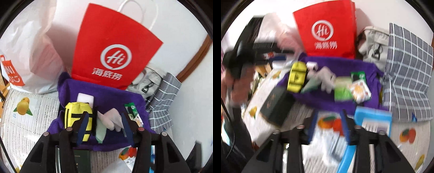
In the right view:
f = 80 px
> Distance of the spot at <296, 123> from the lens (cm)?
21.9 cm
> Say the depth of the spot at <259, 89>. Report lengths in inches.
13.8 in
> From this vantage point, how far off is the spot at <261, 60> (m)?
0.154 m
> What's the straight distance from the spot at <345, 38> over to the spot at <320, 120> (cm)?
28.2 cm
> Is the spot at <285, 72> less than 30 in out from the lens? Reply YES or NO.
YES
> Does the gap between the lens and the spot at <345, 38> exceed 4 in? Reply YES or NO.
YES
